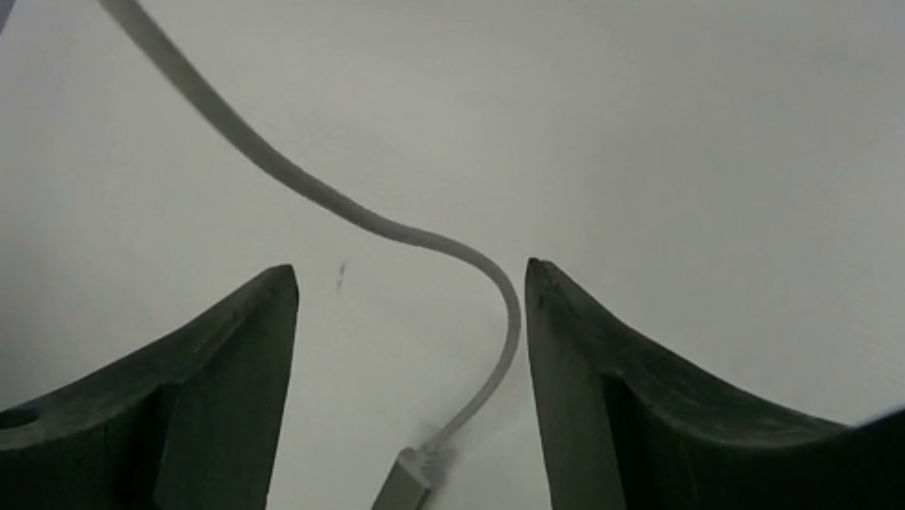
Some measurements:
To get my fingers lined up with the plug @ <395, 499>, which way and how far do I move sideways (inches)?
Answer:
Left 0.4 in
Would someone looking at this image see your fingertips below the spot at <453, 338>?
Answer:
No
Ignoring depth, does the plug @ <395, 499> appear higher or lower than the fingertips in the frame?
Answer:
Lower
